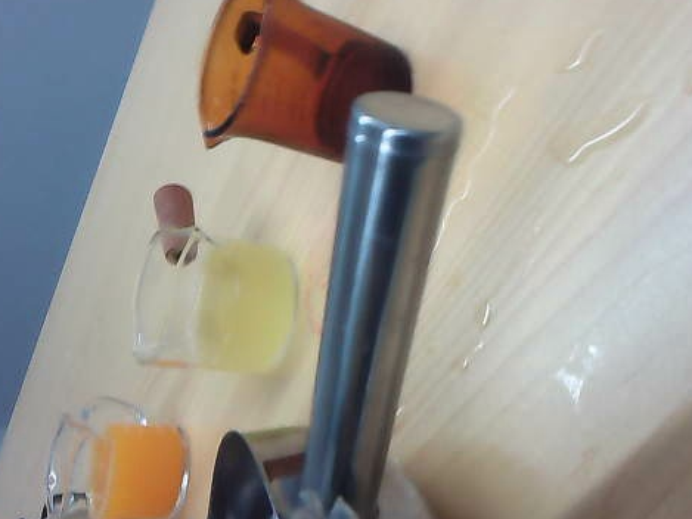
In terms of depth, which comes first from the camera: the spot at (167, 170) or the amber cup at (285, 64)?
The amber cup at (285, 64)
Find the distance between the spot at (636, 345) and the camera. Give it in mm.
151mm
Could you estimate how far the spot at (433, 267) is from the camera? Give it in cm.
21.9cm
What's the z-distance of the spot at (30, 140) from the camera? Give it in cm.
180.2cm
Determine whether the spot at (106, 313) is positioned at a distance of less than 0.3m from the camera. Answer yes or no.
No
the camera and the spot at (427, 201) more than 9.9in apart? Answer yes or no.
No
